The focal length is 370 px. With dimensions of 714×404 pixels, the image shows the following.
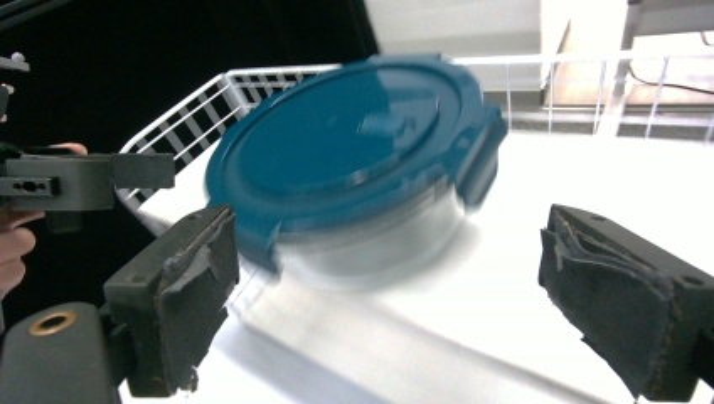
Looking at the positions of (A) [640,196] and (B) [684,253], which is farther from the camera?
(A) [640,196]

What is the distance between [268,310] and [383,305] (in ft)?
0.47

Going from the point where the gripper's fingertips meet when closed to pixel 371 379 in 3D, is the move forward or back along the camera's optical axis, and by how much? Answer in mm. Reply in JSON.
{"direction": "forward", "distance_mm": 231}

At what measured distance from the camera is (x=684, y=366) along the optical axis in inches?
2.53

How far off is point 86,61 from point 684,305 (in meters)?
1.25

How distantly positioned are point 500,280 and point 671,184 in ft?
0.71

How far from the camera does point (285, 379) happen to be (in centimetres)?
38.4

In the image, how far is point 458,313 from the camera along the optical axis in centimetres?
36.2

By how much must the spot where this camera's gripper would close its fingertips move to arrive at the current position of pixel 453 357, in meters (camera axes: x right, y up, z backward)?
(0.081, -0.134, -0.222)

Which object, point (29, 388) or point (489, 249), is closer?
point (29, 388)

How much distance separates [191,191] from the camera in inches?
22.45

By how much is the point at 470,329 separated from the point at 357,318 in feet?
0.38

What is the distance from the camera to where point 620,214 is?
1.260 ft

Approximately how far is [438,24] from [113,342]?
709mm

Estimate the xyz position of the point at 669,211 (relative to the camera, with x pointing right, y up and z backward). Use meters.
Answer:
(0.321, -0.008, -0.370)

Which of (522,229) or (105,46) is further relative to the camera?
(105,46)

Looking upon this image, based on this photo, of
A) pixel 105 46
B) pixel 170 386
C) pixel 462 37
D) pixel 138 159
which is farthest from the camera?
pixel 105 46

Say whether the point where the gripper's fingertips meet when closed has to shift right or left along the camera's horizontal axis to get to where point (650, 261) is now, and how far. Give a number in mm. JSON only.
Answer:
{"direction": "right", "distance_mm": 45}

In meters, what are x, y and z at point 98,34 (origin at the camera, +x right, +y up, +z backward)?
(-0.689, 0.452, -0.972)

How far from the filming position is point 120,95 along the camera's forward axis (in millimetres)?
1049

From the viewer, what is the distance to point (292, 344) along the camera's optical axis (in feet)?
1.30

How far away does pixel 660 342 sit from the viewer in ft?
0.21

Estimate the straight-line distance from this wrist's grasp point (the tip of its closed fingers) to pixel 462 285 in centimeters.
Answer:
30.0

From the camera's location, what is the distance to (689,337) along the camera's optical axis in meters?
0.06

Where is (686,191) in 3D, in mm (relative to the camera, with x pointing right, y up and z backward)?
(348, 13, -381)

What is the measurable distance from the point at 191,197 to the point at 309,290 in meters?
0.25

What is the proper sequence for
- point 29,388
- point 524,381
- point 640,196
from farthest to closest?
point 640,196 > point 524,381 > point 29,388
